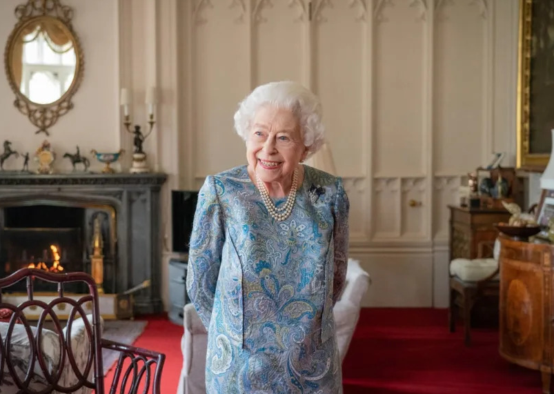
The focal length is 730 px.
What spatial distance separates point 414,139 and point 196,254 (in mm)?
5270

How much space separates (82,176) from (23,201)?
63cm

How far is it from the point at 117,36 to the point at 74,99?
2.37 ft

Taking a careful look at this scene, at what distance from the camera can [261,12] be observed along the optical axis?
22.8ft

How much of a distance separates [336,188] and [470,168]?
206 inches

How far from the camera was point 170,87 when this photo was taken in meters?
6.79

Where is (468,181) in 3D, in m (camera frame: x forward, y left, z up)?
(6.73, -1.77, 0.15)

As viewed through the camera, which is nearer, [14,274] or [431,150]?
[14,274]

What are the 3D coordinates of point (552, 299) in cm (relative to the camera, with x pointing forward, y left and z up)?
(438, -165, -61)

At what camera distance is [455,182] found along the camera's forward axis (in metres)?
7.09

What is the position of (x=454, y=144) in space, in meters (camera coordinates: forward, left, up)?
(7.08, -1.73, 0.51)

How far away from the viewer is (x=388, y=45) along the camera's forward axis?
22.9 ft

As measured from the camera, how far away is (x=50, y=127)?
681 centimetres

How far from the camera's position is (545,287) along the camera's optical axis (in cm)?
440

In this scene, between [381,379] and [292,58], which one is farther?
[292,58]

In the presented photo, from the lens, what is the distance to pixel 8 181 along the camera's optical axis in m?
6.55

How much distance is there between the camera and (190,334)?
12.9 feet

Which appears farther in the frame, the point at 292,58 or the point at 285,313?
the point at 292,58

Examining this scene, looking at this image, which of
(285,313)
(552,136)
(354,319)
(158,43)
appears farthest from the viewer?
(158,43)

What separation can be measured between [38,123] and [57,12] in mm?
1064

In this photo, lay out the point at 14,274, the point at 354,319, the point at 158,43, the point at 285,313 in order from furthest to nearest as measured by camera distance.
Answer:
the point at 158,43
the point at 354,319
the point at 14,274
the point at 285,313

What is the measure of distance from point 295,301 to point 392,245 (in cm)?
524

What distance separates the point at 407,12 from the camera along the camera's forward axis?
6962 millimetres
